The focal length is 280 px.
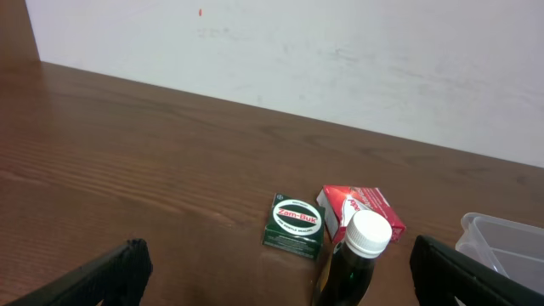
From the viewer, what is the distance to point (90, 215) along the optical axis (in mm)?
291

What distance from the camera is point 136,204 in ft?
1.033

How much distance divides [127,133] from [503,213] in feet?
2.005

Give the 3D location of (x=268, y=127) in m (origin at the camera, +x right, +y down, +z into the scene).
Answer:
(-0.011, -0.053, 0.541)

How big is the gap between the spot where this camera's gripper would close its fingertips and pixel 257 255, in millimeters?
206

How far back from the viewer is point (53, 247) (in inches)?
9.93

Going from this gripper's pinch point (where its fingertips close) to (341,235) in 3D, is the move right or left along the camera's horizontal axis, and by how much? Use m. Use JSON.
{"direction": "right", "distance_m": 0.075}

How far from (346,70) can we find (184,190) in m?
0.389

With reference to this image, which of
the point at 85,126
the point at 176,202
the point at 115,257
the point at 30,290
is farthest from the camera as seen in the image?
the point at 85,126

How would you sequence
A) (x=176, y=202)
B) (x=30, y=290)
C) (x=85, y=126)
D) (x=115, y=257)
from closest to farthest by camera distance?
1. (x=115, y=257)
2. (x=30, y=290)
3. (x=176, y=202)
4. (x=85, y=126)

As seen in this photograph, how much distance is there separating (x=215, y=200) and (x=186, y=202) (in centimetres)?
3.5

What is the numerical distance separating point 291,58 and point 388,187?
0.303 metres

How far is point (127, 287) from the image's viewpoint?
3.27 inches

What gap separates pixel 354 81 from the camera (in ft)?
1.826

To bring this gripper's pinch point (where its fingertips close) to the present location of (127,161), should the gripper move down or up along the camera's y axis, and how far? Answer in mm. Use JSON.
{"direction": "up", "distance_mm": 23}

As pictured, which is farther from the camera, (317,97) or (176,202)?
(317,97)

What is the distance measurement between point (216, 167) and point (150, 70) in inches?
12.81

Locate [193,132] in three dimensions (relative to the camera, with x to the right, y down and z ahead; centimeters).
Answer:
(-13.8, -3.8, 47.4)

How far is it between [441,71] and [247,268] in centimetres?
51.5

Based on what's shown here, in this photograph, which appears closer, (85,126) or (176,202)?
(176,202)

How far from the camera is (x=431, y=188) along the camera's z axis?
46.4cm

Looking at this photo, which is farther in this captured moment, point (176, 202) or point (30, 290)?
point (176, 202)

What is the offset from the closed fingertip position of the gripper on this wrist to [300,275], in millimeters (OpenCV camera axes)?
(28, 89, 182)

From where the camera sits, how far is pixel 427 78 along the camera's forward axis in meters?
0.540

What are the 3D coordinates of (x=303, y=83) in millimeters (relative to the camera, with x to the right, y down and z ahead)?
(62, -145, 570)

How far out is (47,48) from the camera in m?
0.584

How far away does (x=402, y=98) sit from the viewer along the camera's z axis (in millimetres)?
566
